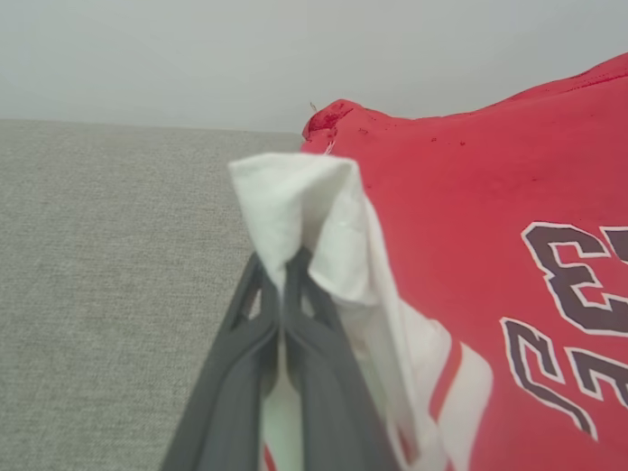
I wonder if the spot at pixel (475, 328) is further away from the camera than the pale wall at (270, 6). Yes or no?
No
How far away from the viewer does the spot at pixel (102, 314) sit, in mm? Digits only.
187
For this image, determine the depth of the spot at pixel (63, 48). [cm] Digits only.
47.7
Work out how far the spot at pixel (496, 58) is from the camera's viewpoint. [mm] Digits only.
519
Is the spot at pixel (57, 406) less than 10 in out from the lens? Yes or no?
Yes
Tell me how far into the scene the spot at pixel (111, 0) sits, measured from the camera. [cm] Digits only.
45.3
